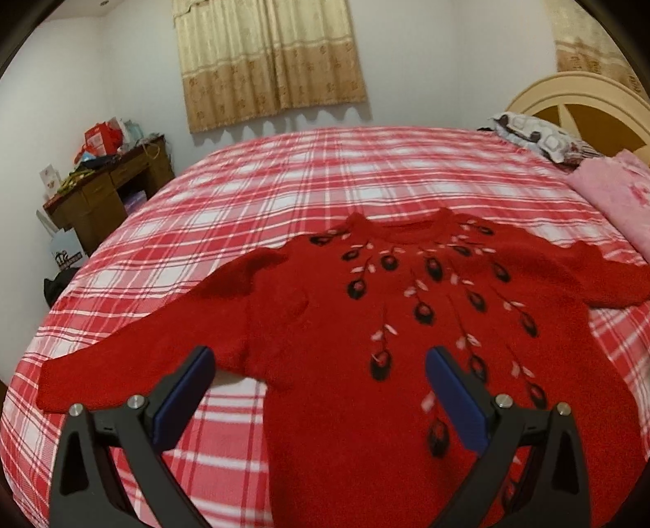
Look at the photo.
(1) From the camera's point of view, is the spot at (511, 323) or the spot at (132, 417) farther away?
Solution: The spot at (511, 323)
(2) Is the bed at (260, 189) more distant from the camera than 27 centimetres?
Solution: Yep
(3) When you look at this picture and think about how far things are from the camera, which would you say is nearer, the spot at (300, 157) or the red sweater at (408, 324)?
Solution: The red sweater at (408, 324)
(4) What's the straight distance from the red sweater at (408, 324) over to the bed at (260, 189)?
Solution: 44.4 centimetres
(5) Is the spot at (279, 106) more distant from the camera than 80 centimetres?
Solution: Yep
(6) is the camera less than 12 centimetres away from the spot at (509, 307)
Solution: Nope
